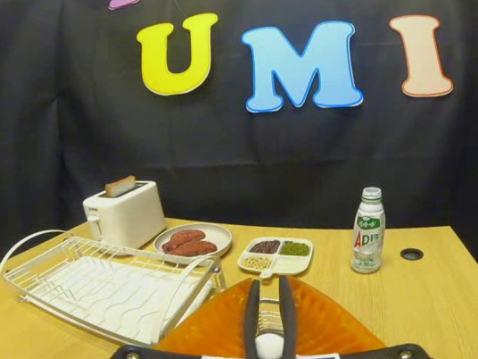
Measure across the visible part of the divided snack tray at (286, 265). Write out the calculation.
Actual size ≈ 15.7 cm
Edges: (240, 255), (311, 255)
Size in the image = 311 − 240 = 71 px
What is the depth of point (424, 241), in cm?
61.8
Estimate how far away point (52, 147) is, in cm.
87.8
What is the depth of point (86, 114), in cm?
88.7
